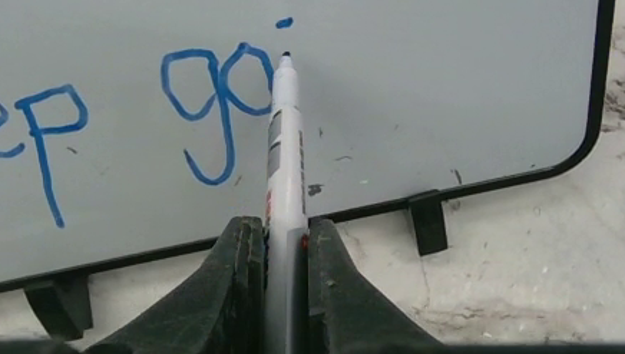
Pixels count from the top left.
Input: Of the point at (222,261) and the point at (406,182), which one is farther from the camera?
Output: the point at (406,182)
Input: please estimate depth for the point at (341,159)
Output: 23.8cm
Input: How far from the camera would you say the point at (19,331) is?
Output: 27.8cm
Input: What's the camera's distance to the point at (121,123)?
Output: 22.1cm
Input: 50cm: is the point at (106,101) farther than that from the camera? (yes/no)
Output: no
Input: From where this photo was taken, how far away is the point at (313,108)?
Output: 22.3cm
